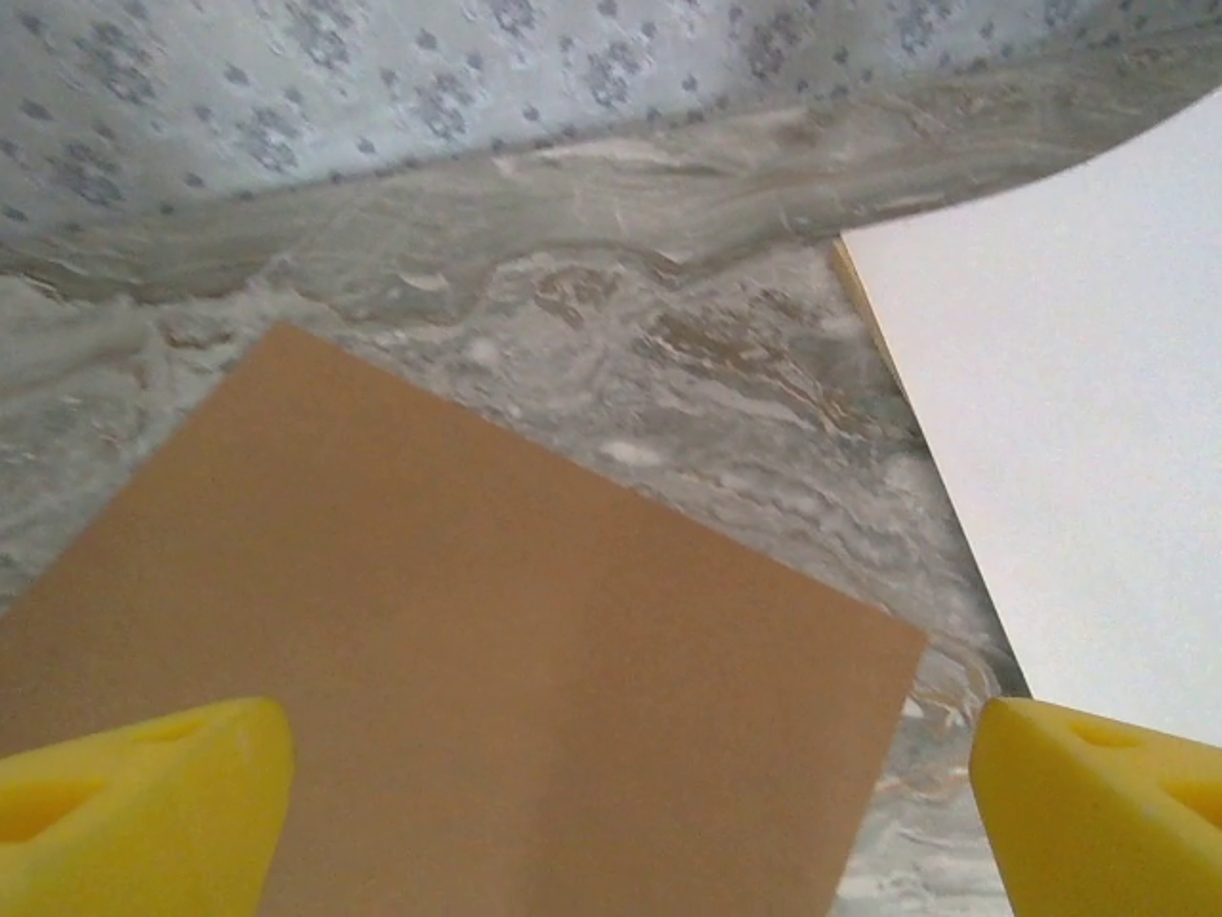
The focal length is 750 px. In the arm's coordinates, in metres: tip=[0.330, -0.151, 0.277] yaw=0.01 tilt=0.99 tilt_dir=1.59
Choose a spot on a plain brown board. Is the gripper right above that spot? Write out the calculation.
Plain brown board: at (569, 705)
Where the gripper would land: (638, 857)
Error right in the picture ≈ -0.030 m
Error up in the picture ≈ 0.062 m
Picture right, in the arm's axes = (cos(yaw), sin(yaw)) = (cos(0.01), sin(0.01)) = (1.000, 0.010)
Picture up, in the arm's axes = (-sin(yaw), cos(yaw)) = (-0.010, 1.000)
Move = error right × picture right + error up × picture up = -0.030 × (1.000, 0.010) + 0.062 × (-0.010, 1.000) = (-0.031, 0.062) m
New position = tip + move = (0.330, -0.151) + (-0.031, 0.062) = (0.299, -0.089) m
Distance to move = √((-0.031)² + 0.062²) = 0.069 m
Lined up (within 0.02 m)? 0.069 ≥ 0.02, so no
